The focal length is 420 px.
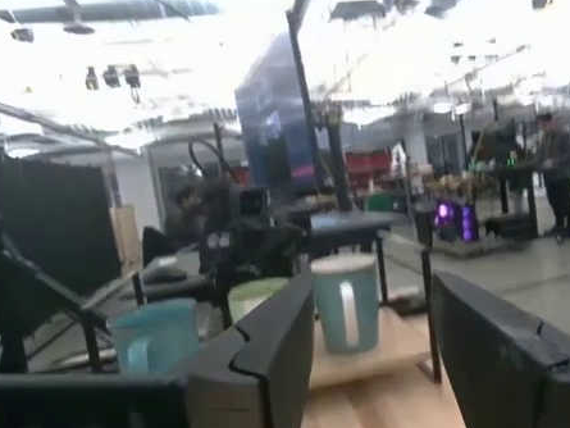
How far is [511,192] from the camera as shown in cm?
464.7

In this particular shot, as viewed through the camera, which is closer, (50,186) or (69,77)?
(50,186)

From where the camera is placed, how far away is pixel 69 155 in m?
5.042

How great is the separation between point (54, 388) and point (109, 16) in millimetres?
5313

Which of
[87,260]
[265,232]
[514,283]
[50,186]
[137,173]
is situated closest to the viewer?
[265,232]

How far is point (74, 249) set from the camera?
175.99 inches

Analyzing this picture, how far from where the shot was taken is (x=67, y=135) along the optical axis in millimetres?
4984

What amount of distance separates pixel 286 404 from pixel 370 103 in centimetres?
556.6

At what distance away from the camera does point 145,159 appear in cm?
511.9

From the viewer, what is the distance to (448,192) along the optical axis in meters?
4.986

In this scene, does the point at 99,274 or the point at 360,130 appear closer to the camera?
the point at 99,274

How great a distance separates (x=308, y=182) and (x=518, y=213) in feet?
14.238

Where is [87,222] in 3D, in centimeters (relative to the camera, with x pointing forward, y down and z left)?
(473.9, 9.0, 210.2)

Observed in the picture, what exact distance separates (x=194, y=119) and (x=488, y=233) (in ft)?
12.094

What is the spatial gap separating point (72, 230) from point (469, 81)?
4916mm

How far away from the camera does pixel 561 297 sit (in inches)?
114.42

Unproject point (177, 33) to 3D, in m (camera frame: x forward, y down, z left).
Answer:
(4.760, -1.994, 1.173)

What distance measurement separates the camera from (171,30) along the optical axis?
15.580 feet

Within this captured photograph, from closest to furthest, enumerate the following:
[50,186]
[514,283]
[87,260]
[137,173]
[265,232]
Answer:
[265,232]
[514,283]
[50,186]
[87,260]
[137,173]

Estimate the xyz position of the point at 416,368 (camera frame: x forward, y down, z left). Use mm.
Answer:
(576, 221, -189)

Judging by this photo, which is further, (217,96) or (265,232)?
(217,96)

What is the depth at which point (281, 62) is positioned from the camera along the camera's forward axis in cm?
108.5

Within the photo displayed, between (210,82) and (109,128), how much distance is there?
1.283 meters
